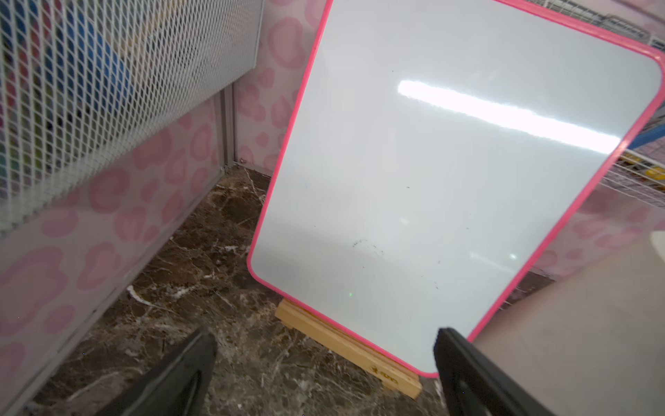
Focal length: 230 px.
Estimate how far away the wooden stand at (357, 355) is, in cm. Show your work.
Real span ≈ 18.9 cm
Edge pixels: (277, 309), (420, 391)
Span in pixels = √((420 − 277)² + (391 − 309)²) = 165 px
Depth = focal length × real span ÷ span in pixels = 230 × 18.9 ÷ 165 = 26.3 cm
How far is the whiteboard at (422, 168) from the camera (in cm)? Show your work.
Real span ≈ 27.0 cm
Edge pixels: (291, 120), (564, 221)
Span in pixels = √((564 − 291)² + (221 − 120)²) = 291 px
Depth = focal length × real span ÷ span in pixels = 230 × 27.0 ÷ 291 = 21.3 cm
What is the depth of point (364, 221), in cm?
25.6
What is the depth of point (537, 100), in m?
0.188
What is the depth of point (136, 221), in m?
0.363
